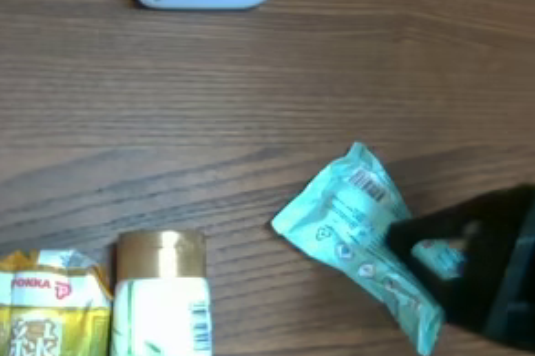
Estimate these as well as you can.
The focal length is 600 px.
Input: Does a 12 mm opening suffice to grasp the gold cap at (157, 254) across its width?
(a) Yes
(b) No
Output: b
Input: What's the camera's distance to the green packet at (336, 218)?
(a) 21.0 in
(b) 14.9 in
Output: b
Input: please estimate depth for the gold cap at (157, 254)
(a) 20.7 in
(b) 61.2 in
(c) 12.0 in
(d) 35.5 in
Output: c
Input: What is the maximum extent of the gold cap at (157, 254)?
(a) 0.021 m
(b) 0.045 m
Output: b
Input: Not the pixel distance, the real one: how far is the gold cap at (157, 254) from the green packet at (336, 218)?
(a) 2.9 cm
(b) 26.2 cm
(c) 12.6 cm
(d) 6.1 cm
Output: c
